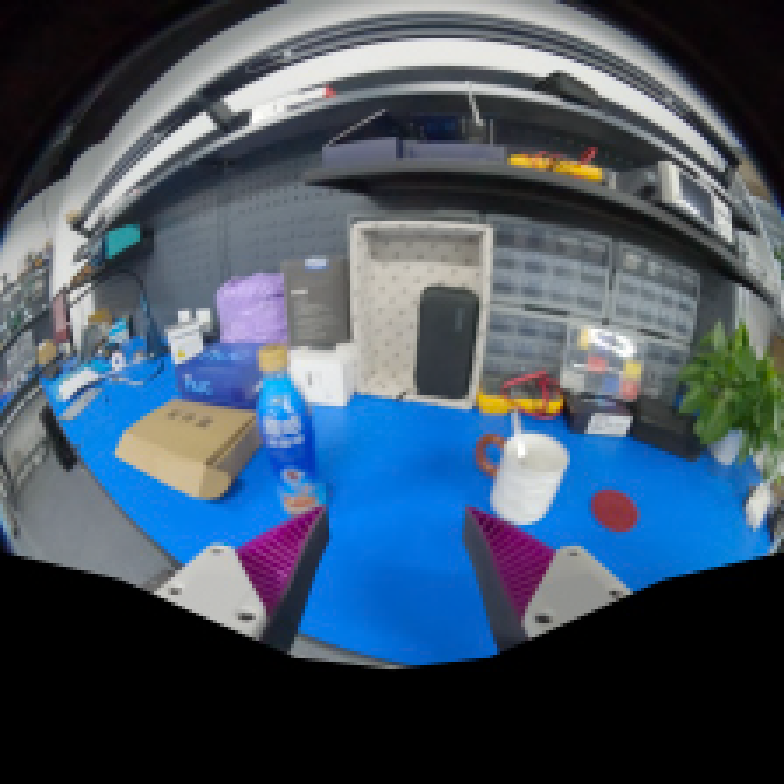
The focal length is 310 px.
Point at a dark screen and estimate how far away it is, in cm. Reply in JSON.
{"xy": [428, 323], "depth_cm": 54.4}
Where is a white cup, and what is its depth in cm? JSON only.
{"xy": [530, 474], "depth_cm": 30.0}
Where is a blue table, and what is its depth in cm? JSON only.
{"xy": [404, 526], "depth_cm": 35.1}
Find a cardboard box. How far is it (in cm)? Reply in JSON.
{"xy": [187, 446], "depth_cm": 36.9}
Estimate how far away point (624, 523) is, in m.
0.303
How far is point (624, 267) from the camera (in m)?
0.450
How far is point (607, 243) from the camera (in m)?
0.441
